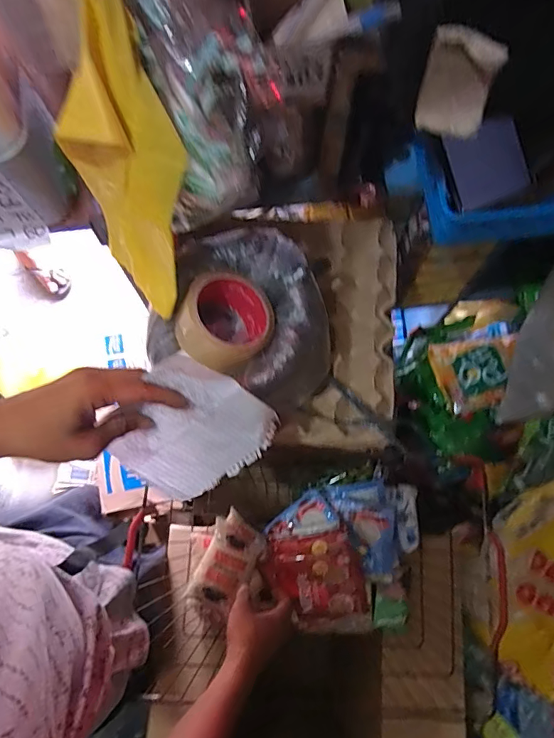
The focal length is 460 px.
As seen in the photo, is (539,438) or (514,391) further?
(539,438)

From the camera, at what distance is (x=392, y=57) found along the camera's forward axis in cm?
38.7

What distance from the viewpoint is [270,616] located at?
1.886 ft

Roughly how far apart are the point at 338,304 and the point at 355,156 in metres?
0.16

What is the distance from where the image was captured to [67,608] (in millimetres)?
404

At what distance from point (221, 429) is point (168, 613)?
370 millimetres

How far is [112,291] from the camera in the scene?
156.2cm

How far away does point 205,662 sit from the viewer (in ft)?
1.98

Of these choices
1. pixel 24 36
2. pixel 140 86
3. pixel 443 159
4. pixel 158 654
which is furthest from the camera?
pixel 158 654

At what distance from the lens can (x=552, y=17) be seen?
30.6 centimetres

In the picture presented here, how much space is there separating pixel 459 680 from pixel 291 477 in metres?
0.50

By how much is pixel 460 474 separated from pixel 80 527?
676 millimetres

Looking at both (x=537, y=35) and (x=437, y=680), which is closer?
(x=537, y=35)

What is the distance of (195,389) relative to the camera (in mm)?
408

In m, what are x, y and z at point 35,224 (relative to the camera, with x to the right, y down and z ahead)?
(-0.272, -0.160, 0.537)

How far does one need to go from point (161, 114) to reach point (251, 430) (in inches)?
10.54

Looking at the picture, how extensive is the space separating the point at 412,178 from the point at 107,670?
61.0cm

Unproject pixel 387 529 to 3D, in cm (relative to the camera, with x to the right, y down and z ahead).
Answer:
(15.9, 23.4, 64.0)

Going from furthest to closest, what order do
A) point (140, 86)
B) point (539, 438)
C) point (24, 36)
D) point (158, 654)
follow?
point (539, 438)
point (158, 654)
point (24, 36)
point (140, 86)

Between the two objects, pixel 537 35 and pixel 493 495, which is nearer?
pixel 537 35

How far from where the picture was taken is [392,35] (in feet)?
1.19

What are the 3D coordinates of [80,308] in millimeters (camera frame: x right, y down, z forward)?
(-663, -196, 1570)

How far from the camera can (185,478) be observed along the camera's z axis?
471 mm
